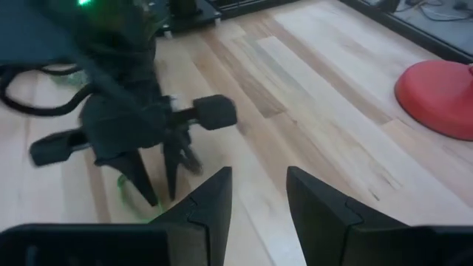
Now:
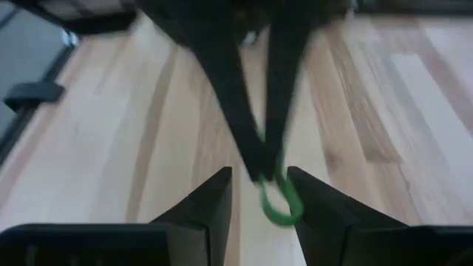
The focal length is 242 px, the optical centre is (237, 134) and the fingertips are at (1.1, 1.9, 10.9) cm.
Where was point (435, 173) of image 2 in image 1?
[309, 108]
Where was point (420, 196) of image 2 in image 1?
[305, 126]
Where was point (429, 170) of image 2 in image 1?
[305, 108]
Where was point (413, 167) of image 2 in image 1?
[295, 109]
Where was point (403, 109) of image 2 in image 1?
[277, 75]
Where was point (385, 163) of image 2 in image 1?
[277, 114]
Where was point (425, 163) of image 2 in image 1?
[301, 104]
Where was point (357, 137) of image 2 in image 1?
[254, 106]
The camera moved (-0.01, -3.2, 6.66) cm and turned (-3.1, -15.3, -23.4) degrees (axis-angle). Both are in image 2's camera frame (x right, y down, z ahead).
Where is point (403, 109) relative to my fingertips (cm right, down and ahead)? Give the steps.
Match in image 1: (277, 75)
Lens distortion: small, but there's too little parallax to triangulate reliably
Estimated depth ~ 29.0 cm
Right of the camera ~ 20.2 cm
Down from the camera ~ -3.0 cm
From the fingertips = (right, down, depth) - fingertips = (20.2, -3.0, 29.0) - (1.1, 1.9, 10.9) = (19.1, -4.9, 18.1) cm
Is that point where the fingertips would close? no
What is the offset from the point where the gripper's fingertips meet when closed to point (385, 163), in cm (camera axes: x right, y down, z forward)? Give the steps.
Match in image 1: (277, 114)
Lens distortion: small
Without the rotation = (277, 114) rotated by (3.1, 15.3, 23.4) degrees = (355, 132)
Shift in y = 132 - 163 = -31 px
Pixels from centre = 132 - 134 = -2 px
Depth = (focal length * move down - pixels from centre * move ahead) / shift = (242 * (-3.2) - (-2) * 6.66) / (-31) = (-774.4 - (-13.32)) / (-31) = -761.08 / (-31) = 24.6 cm
Right of the camera ~ 15.3 cm
Down from the camera ~ 3.0 cm
From the fingertips = (right, down, depth) - fingertips = (15.3, 3.0, 24.6) - (1.1, 1.9, 10.9) = (14.2, 1.1, 13.7) cm
Is that point where the fingertips would close? no
